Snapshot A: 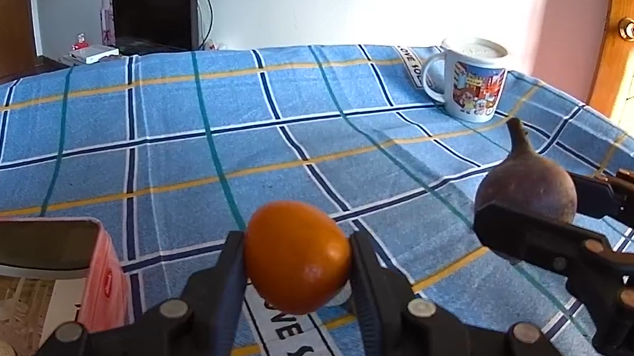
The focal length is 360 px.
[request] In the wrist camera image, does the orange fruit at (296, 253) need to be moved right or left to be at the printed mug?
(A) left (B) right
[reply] B
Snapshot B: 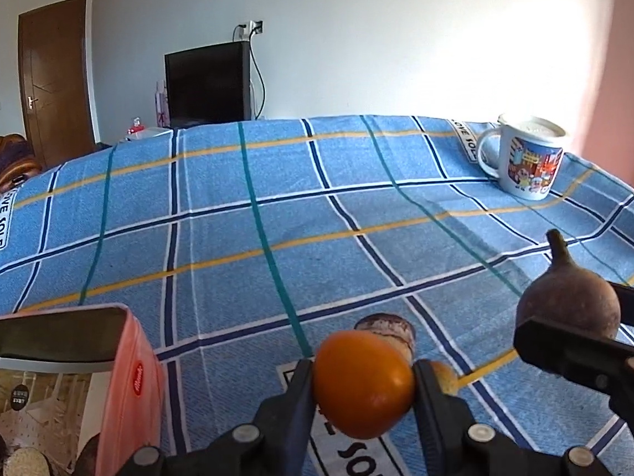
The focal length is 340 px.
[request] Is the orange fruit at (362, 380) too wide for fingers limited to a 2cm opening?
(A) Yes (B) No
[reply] A
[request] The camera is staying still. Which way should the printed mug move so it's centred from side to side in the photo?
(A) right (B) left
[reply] B
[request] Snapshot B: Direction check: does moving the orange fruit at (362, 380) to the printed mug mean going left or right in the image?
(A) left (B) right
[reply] B
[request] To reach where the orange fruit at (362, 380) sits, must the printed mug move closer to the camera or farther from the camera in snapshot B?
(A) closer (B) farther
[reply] A
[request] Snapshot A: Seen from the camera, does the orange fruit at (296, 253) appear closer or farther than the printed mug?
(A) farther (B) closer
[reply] B
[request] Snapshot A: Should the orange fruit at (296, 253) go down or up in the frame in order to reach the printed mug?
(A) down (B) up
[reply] B
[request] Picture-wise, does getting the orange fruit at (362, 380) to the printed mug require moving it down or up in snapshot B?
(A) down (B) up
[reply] B
